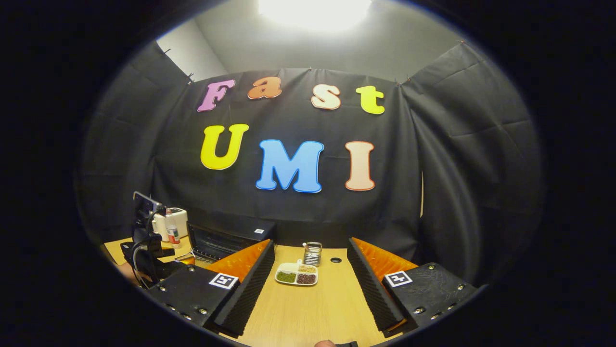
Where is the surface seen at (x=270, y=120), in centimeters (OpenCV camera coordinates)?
(-22.3, -36.3, 80.5)

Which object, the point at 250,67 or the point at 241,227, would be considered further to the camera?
the point at 250,67

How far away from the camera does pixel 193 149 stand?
0.791 m

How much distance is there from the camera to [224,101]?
2.735ft

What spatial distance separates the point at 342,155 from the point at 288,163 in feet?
0.916

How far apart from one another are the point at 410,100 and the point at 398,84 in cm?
23.8

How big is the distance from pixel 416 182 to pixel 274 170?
2.598 ft

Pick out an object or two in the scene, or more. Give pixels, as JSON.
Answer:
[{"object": "wooden table", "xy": [308, 313]}, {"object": "oven", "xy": [226, 238]}]

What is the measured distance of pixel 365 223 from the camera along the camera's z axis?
74.5 cm

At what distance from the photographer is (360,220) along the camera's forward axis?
748mm

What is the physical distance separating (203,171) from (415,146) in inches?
51.32

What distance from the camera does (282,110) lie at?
0.813 metres

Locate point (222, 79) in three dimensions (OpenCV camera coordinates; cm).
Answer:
(-69.9, -89.1, 85.3)

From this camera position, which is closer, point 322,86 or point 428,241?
point 428,241

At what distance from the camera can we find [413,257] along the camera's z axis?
655 mm

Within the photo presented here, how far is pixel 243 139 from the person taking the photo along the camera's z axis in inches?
31.41

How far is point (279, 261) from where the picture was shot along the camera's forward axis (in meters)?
0.562

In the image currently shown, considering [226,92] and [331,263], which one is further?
[226,92]
